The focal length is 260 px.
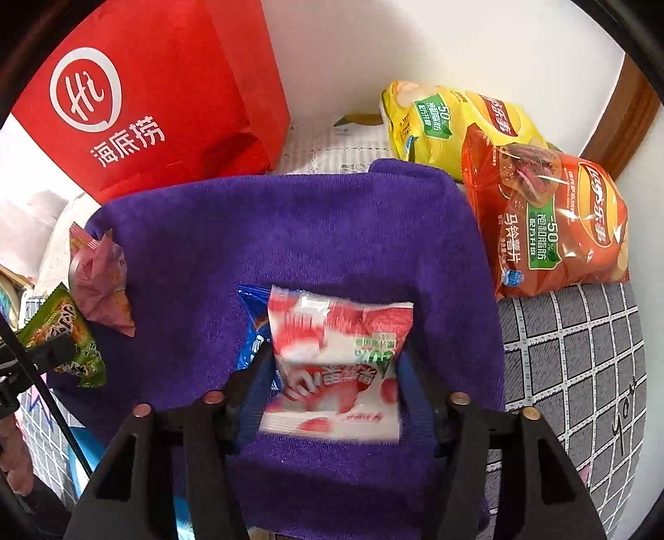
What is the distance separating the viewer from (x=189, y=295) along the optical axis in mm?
163

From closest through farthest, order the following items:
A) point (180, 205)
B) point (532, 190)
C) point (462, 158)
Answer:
point (532, 190)
point (462, 158)
point (180, 205)

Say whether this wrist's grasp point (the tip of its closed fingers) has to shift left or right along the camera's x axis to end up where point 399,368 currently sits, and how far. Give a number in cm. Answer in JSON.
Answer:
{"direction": "right", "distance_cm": 2.6}

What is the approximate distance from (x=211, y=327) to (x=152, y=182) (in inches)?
5.77

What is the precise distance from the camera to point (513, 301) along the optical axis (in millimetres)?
143

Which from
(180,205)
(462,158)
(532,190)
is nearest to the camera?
(532,190)

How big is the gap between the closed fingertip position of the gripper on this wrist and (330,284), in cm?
4.4

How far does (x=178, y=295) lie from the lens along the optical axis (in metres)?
0.164

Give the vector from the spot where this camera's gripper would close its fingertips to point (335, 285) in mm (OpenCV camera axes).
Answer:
(-2, -34, 24)

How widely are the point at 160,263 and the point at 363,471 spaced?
21.1 centimetres

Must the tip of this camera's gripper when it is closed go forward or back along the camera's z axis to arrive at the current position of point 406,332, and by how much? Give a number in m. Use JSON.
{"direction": "back", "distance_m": 0.019}

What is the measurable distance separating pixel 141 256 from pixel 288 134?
0.189 metres

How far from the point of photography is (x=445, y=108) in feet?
0.499

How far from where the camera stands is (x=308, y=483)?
111 millimetres

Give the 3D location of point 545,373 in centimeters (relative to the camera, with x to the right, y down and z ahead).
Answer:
(14.3, 6.2, 12.3)

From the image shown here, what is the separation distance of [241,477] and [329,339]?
0.112 m

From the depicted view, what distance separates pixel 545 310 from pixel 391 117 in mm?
199

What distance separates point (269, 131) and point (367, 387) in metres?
0.198

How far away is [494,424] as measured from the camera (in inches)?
2.51

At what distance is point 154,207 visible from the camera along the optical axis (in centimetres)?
17.4

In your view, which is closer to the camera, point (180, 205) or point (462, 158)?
point (462, 158)

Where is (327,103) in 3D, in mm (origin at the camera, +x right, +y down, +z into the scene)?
(-11, -199, 232)

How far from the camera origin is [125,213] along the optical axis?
17.8cm

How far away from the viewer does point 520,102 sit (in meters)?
0.195

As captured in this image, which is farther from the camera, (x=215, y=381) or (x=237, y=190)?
(x=237, y=190)

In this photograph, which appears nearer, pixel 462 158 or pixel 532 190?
pixel 532 190

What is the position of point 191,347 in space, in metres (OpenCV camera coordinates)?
(-0.099, 0.044, 0.149)
